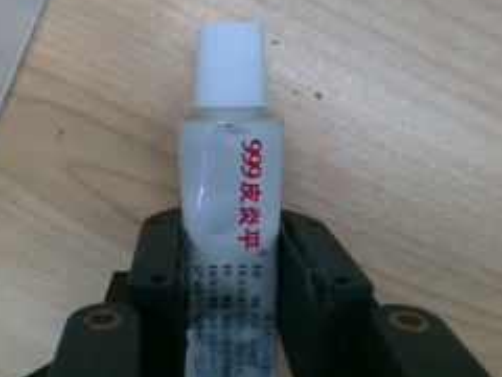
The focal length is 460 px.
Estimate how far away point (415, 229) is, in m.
0.108
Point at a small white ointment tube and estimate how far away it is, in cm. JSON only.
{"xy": [229, 258], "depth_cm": 8.2}
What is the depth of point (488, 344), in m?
0.111
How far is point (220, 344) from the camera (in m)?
0.084
